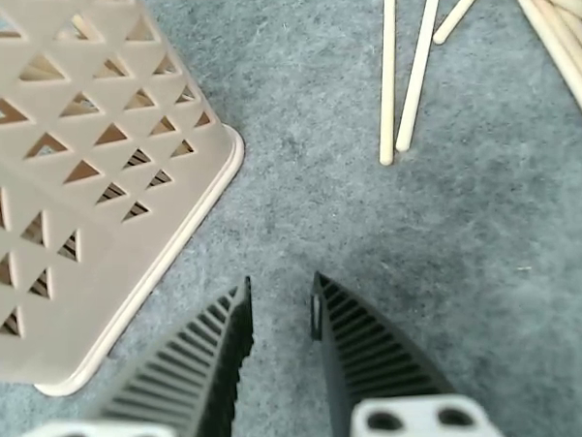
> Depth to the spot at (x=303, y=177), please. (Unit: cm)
Somewhere near 18.4 cm.
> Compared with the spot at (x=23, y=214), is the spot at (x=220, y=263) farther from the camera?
yes
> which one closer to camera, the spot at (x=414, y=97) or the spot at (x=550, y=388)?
Pretty sure it's the spot at (x=550, y=388).
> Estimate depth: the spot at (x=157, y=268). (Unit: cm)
Its depth is about 17.8 cm.
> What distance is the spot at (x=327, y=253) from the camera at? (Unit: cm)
16.8 cm from the camera.
